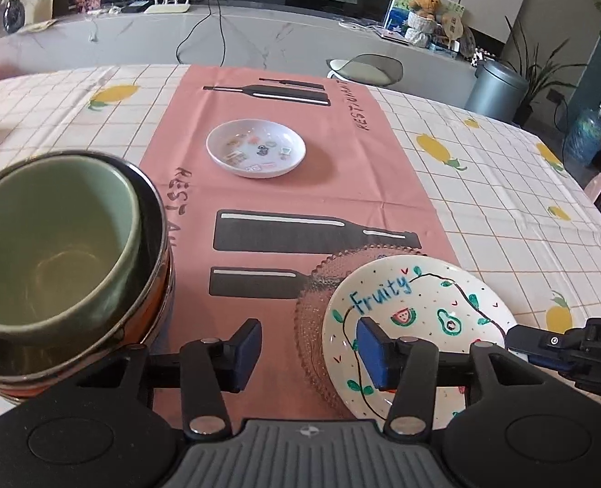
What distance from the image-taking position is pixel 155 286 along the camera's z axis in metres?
0.12

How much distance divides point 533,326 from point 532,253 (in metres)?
0.10

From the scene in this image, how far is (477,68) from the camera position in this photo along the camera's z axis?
1.33 meters

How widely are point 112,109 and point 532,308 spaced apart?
0.51 m

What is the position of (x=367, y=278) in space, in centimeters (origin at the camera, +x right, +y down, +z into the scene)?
(4.4, 2.2, 21.9)

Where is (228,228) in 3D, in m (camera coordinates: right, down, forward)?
(-0.055, -0.012, 0.259)

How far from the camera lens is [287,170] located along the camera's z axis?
11.98 inches

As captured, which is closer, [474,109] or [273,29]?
[273,29]

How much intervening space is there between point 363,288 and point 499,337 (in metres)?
0.11

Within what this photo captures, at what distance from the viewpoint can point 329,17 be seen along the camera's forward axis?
139.3 cm

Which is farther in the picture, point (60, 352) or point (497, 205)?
point (497, 205)

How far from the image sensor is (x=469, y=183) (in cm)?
37.7

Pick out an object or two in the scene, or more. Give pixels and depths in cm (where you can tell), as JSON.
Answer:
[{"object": "counter", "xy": [513, 195], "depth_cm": 39.0}, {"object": "Fruity plate", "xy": [417, 333]}, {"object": "small sticker dish", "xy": [257, 154], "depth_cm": 32.4}, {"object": "glass plate", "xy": [312, 305]}]

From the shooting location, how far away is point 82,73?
0.42m

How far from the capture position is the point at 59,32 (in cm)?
103.5

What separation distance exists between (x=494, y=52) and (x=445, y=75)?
19.76 inches

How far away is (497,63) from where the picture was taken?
1247 mm

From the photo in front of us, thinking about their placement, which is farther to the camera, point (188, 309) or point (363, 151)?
point (363, 151)
